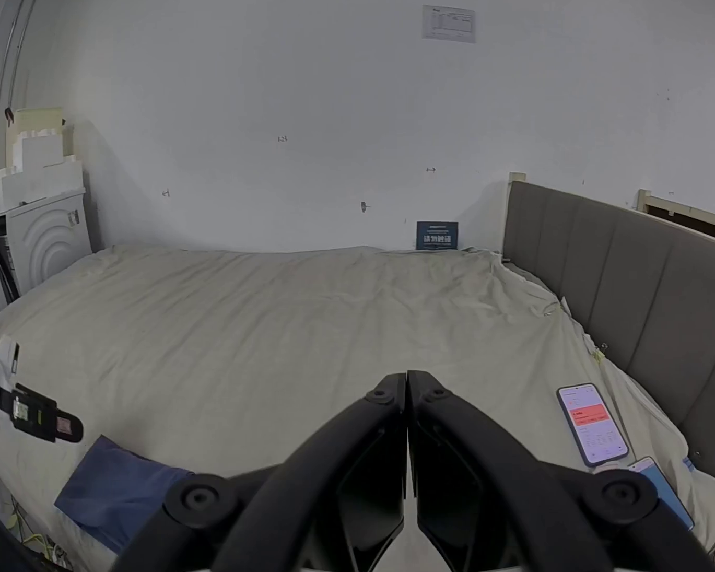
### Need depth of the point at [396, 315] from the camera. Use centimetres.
I'd estimate 70.9 centimetres.

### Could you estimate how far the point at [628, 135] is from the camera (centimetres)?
That's 87.5 centimetres.

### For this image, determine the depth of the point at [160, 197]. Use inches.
48.8 inches.

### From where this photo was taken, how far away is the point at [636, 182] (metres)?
It's 0.963 metres away.

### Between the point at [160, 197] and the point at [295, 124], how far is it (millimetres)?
It's about 784 millimetres.

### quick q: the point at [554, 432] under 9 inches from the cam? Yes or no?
no

